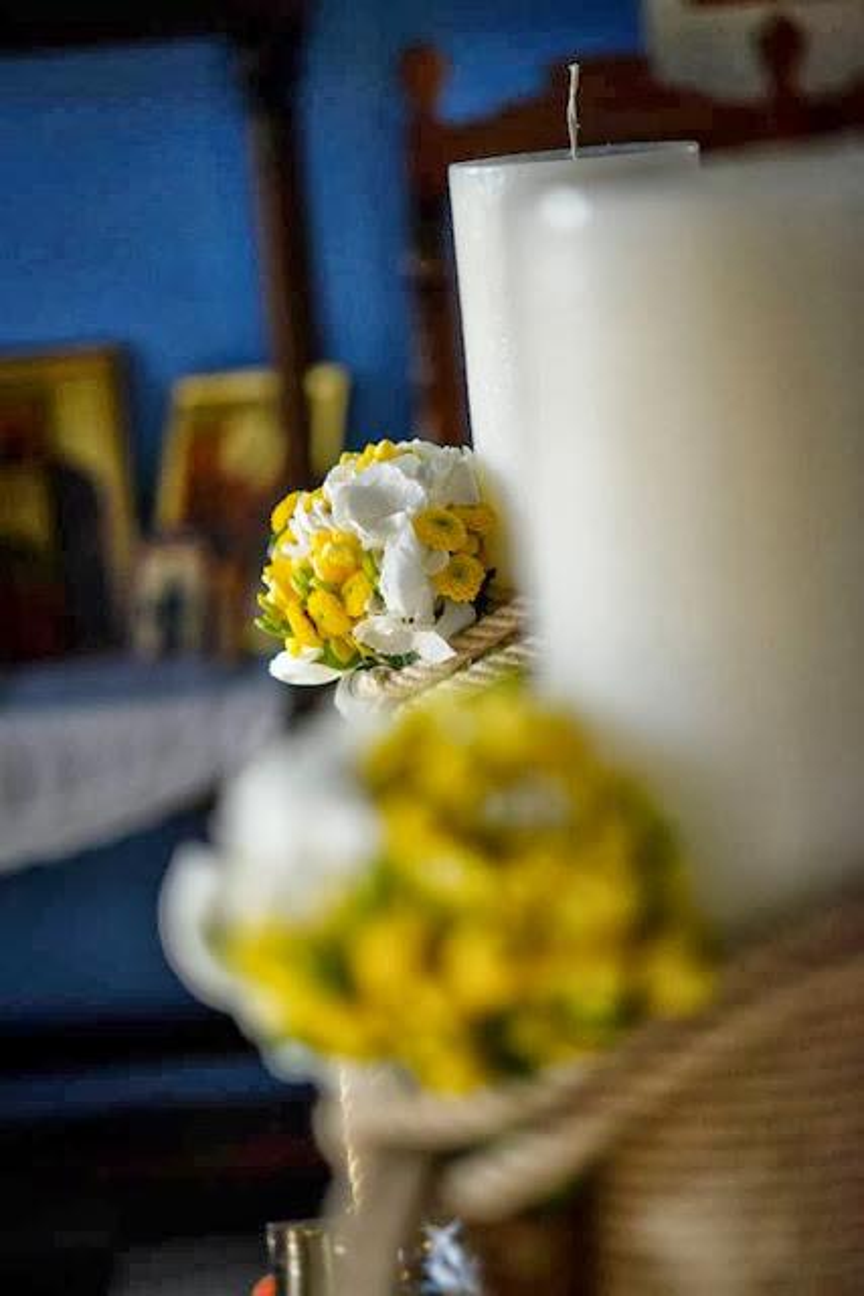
Prompt: What depth does the camera see the white flower @ column 270, row 859 at? No need to be exact.
Response: 97 centimetres.

Prompt: What's the real length of the white flower @ column 270, row 859, longest dimension? No need to be exact.
Response: 9 centimetres.

Prompt: The floral arrangement on candle @ column 440, row 896 and the framed religious icon @ column 225, row 476: which is further from the camera?
Response: The framed religious icon.

Prompt: What does the framed religious icon @ column 225, row 476 measure lengthwise? No need to be exact.
Response: 32 centimetres.

Prompt: Looking at the picture, what's the actual width of the floral arrangement on candle @ column 440, row 896? No need to be exact.
Response: 15 centimetres.

